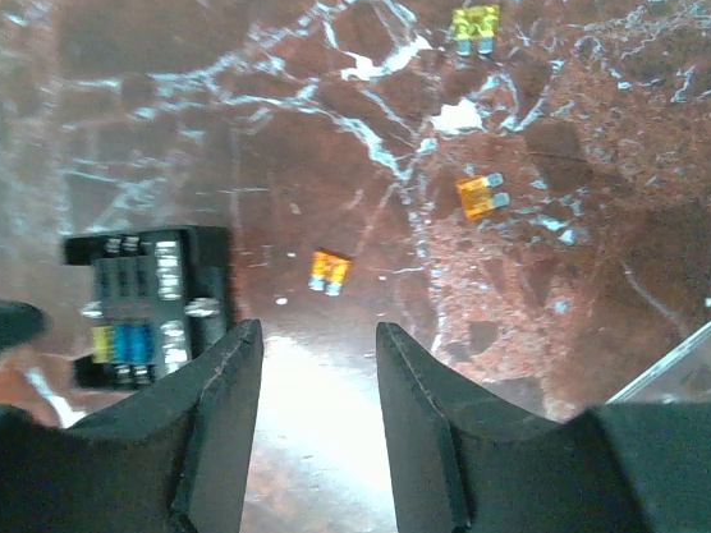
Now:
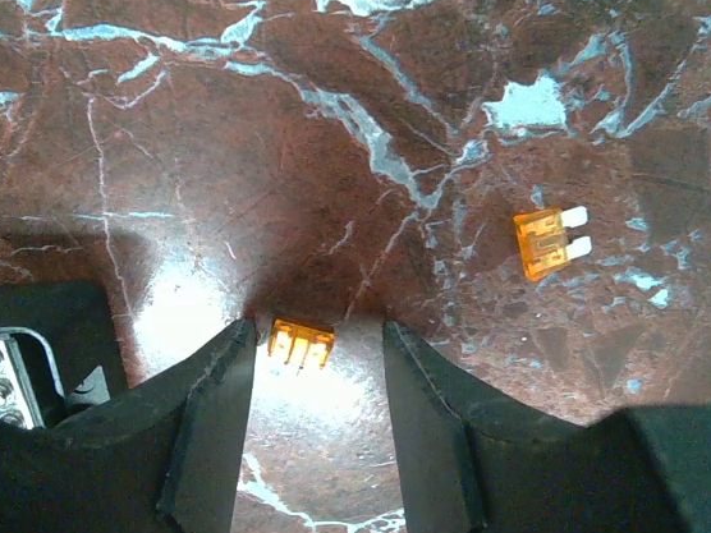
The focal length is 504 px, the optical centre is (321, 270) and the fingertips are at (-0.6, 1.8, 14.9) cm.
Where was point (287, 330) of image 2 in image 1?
[323, 259]
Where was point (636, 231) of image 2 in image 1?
[539, 190]
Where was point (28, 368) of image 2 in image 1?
[184, 254]
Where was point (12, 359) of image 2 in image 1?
[177, 252]
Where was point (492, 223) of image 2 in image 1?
[444, 187]
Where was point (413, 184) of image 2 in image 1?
[395, 166]
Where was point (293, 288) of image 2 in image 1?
[329, 231]
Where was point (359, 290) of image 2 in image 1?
[366, 232]
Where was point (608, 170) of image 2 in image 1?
[512, 151]
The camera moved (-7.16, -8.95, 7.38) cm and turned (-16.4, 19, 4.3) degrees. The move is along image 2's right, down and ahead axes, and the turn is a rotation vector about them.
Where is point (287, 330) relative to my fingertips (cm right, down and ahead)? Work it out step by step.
Same point in image 1: (323, 259)
Lens distortion: small
With the camera's turn undone = (323, 259) rotated by (16.4, -19, -4.3) degrees = (137, 110)
Disparity in y = 110 − 330 = -220 px
Pixels from centre = 110 − 270 = -160 px
Depth = (focal length × move down − pixels from centre × move ahead) / disparity = (504 × (-8.95) − (-160) × 7.38) / (-220) = (-4510.8 − (-1180.8)) / (-220) = -3330 / (-220) = 15.1 cm
Right of the camera = (x − centre x) × depth / focal length = (287 − 321) × 15.1 / 504 = -1.0 cm
Down from the camera = (y − centre y) × depth / focal length = (330 − 270) × 15.1 / 504 = 1.8 cm
From the fingertips = (right, down, depth) − fingertips = (-1.0, 1.8, 15.1) − (-0.6, 1.8, 14.9) = (-0.4, 0.0, 0.2) cm
Between the fingers? yes
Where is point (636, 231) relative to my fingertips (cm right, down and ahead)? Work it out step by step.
Same point in image 1: (539, 190)
Lens distortion: small
With the camera's turn undone = (539, 190) rotated by (16.4, -19, -4.3) degrees = (358, 33)
Disparity in x = 358 − 636 = -278 px
Pixels from centre = 358 − 321 = 37 px
Depth = (focal length × move right − pixels from centre × move ahead) / disparity = (504 × (-7.16) − 37 × 7.38) / (-278) = (-3608.64 − 273.06) / (-278) = -3881.7 / (-278) = 14.0 cm
Right of the camera = (x − centre x) × depth / focal length = (636 − 321) × 14.0 / 504 = 8.8 cm
Down from the camera = (y − centre y) × depth / focal length = (231 − 270) × 14.0 / 504 = -1.1 cm
From the fingertips = (right, down, depth) − fingertips = (8.8, -1.1, 14.0) − (-0.6, 1.8, 14.9) = (9.4, -2.9, -0.9) cm
Between the fingers? no
